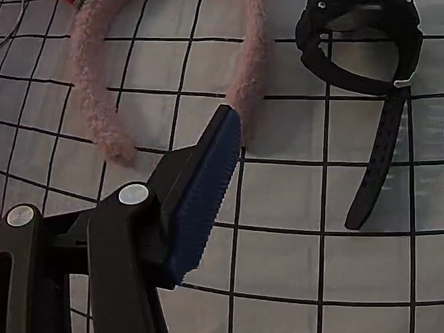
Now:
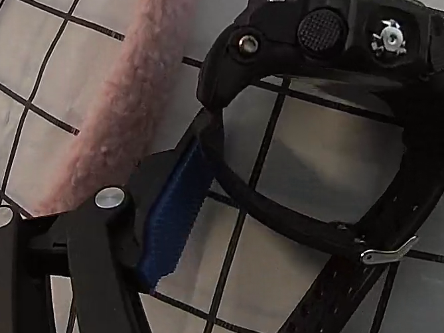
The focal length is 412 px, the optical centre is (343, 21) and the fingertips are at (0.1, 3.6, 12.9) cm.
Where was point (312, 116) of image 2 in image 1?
[346, 48]
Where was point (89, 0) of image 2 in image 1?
[203, 27]
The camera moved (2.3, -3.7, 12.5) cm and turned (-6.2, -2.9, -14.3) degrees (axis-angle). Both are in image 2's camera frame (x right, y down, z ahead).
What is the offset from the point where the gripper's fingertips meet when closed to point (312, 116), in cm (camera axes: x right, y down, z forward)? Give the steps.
Match in image 1: (346, 48)
Lens distortion: small
With the camera's turn undone = (346, 48) rotated by (6.2, 2.9, 14.3) degrees = (365, 6)
Shift in y = 6 - 116 = -110 px
Pixels from centre = 6 - 21 = -15 px
Depth = (focal length * move down - pixels from centre * move ahead) / shift = (412 * (-3.7) - (-15) * 12.5) / (-110) = (-1524.4 - (-187.5)) / (-110) = -1336.9 / (-110) = 12.2 cm
Right of the camera = (x - centre x) * depth / focal length = (312 - 343) * 12.2 / 412 = -0.9 cm
Down from the camera = (y - centre y) * depth / focal length = (116 - 21) * 12.2 / 412 = 2.8 cm
From the fingertips = (right, down, depth) - fingertips = (-0.9, 2.8, 12.2) - (0.1, 3.6, 12.9) = (-1.0, -0.8, -0.7) cm
Is that point where the fingertips would close? yes
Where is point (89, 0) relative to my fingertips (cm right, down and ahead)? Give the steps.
Match in image 1: (203, 27)
Lens distortion: too large to triangulate
Estimated depth: about 13.6 cm
Right of the camera: about -9.8 cm
Down from the camera: about -0.8 cm
From the fingertips = (right, down, depth) - fingertips = (-9.8, -0.8, 13.6) - (0.1, 3.6, 12.9) = (-9.9, -4.4, 0.7) cm
Is that point where the fingertips would close? no
